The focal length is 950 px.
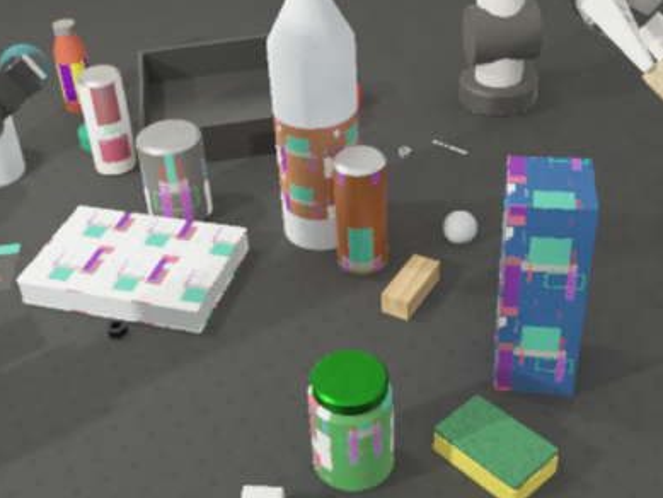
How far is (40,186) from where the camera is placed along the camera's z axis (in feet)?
3.895

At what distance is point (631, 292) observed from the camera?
0.973 metres

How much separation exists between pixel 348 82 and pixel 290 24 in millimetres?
84

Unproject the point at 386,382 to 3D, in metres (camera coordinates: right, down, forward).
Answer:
(0.042, 0.104, 0.743)

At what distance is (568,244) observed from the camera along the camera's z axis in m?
0.765

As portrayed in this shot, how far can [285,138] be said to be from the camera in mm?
983

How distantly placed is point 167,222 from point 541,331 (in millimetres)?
445

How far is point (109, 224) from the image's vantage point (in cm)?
106.3

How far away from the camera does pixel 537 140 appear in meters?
1.212

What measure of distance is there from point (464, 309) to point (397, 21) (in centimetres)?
70.6

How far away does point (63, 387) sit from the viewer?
89.9cm

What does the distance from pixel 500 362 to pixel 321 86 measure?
31.5cm

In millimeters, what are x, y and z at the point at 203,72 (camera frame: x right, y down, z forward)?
(-191, -264, 1399)

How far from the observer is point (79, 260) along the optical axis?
1012 mm
